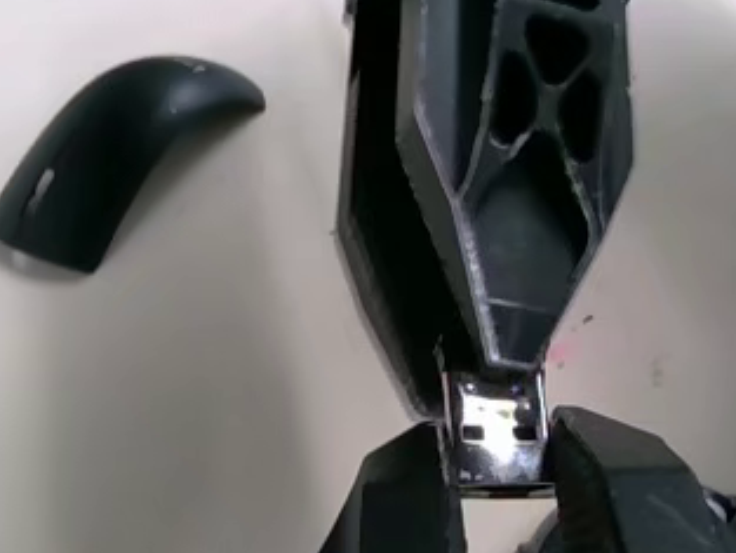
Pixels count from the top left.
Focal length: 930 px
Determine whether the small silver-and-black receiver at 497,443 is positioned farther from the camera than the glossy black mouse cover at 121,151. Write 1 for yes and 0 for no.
0
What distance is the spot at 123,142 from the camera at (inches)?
The depth is 13.2 in.
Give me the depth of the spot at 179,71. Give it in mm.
It's about 357 mm away.
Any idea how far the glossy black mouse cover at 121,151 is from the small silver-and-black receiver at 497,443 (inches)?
My estimate is 10.5 in.
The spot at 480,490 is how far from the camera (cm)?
Looks like 9.2 cm.
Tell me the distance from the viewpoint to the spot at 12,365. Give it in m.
Somewhere near 0.295 m.
